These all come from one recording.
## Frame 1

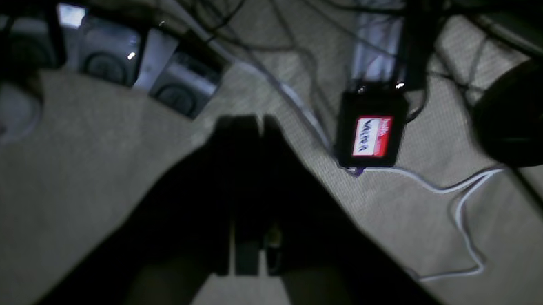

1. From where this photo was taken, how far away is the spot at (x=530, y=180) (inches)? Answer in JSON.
{"estimate_in": 32.8}
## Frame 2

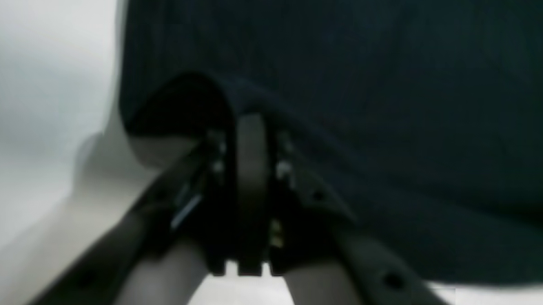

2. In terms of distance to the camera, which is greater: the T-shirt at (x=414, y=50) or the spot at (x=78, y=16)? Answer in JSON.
{"estimate": "T-shirt at (x=414, y=50)"}
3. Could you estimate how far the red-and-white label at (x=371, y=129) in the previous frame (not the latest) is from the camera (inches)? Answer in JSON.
{"estimate_in": 25.4}
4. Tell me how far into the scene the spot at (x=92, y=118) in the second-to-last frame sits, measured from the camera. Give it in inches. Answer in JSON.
{"estimate_in": 27.1}
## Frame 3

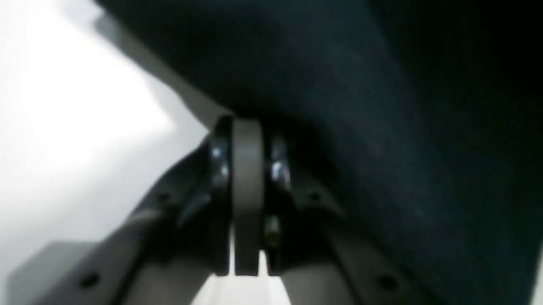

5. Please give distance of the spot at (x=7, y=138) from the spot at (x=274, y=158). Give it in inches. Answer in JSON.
{"estimate_in": 3.1}
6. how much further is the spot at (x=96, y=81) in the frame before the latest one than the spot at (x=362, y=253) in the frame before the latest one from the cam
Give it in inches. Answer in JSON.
{"estimate_in": 4.2}
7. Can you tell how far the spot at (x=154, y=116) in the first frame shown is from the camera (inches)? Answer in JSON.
{"estimate_in": 27.1}
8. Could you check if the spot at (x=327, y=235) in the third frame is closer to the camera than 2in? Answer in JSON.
{"estimate": false}
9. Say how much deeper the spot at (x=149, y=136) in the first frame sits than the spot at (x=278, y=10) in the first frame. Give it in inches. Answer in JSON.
{"estimate_in": 4.5}
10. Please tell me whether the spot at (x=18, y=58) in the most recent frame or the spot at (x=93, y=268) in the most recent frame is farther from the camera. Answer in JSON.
{"estimate": "spot at (x=18, y=58) in the most recent frame"}
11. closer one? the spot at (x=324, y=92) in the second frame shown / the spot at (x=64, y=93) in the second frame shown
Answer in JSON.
{"estimate": "spot at (x=64, y=93) in the second frame shown"}
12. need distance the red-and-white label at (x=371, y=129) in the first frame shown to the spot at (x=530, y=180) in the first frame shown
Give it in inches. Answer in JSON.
{"estimate_in": 17.0}
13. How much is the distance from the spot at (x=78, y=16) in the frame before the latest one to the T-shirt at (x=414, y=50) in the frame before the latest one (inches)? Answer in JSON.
{"estimate_in": 7.5}
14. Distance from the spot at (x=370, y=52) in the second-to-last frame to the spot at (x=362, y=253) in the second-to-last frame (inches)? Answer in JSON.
{"estimate_in": 7.0}
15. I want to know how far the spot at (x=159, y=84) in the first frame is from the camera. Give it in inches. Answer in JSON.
{"estimate_in": 24.5}
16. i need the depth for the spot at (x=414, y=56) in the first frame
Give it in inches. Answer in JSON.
{"estimate_in": 23.7}
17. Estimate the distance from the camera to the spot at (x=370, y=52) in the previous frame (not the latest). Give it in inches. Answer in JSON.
{"estimate_in": 8.8}
